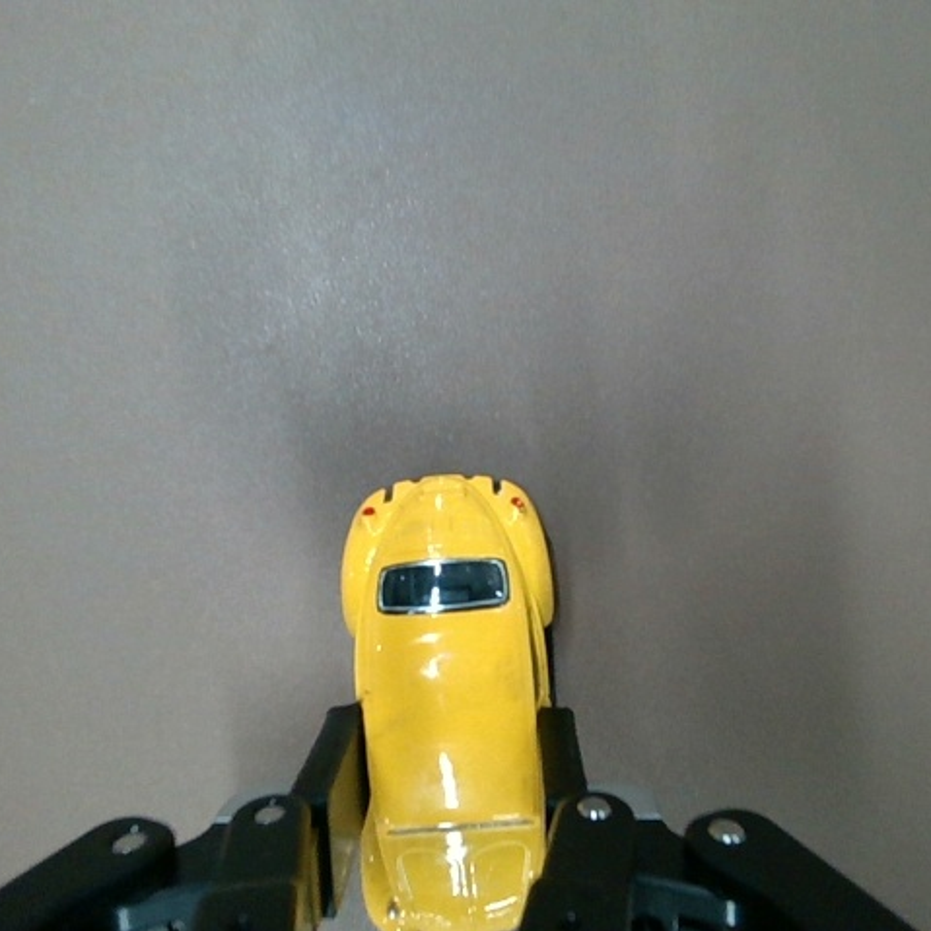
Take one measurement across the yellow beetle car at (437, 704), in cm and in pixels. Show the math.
True size ≈ 3.8 cm
Edge pixels: (360, 704), (547, 704)
Size in pixels = 547 − 360 = 187 px
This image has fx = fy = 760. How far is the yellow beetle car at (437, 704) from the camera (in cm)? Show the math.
Distance = focal length × true size ÷ size in pixels = 760 × 3.8 ÷ 187 = 15.4 cm
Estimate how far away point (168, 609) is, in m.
0.180
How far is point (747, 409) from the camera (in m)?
0.182
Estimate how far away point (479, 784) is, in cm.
14.7
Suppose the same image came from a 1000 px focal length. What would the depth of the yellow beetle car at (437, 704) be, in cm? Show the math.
Distance = focal length × true size ÷ size in pixels = 1000 × 3.8 ÷ 187 = 20.3 cm
